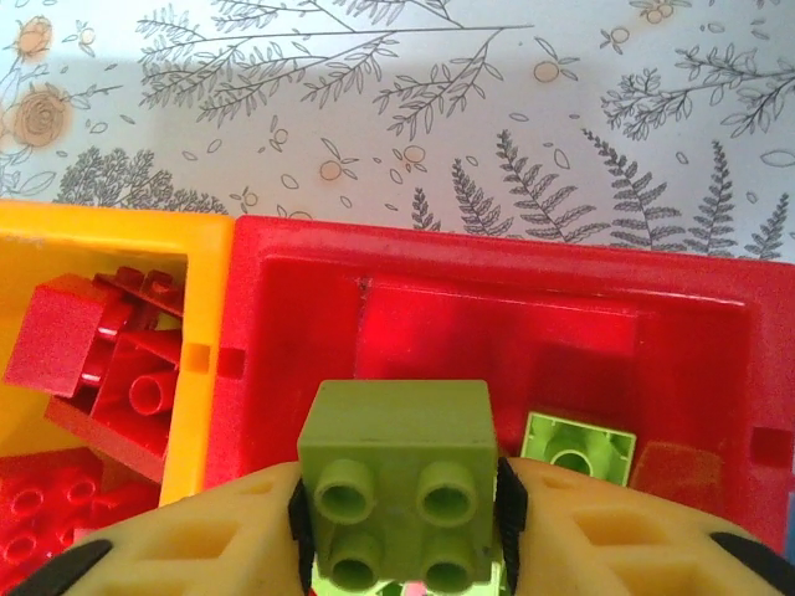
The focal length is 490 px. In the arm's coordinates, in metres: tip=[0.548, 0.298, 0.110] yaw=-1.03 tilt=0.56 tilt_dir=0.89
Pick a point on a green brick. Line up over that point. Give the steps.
Green brick: at (398, 440)
Where the gripper would land: (407, 482)
Offset right in the image ≈ 0.001 m
Offset up in the image ≈ 0.011 m
Image right, in the arm's axes = (cos(yaw), sin(yaw)) = (cos(-1.03), sin(-1.03)) = (0.515, -0.857)
Image up, in the arm's axes = (-sin(yaw), cos(yaw)) = (0.857, 0.515)
Move = offset right × image right + offset up × image up = 0.001 × (0.515, -0.857) + 0.011 × (0.857, 0.515) = (0.010, 0.005) m
Target = tip + move = (0.548, 0.298) + (0.010, 0.005) = (0.558, 0.303) m
Distance to move = √(0.010² + 0.005²) = 0.011 m
Lined up to begin with (within 0.02 m)? 0.011 < 0.02, so yes
